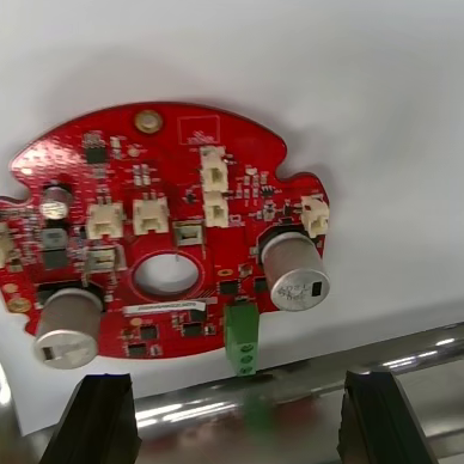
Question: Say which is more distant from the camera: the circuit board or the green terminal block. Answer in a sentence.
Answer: Comparing how far the circuit board and the green terminal block are from the camera, the farther is the green terminal block.

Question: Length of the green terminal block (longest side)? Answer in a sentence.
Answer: The real-world length of the green terminal block comes to approximately 2.1 centimetres.

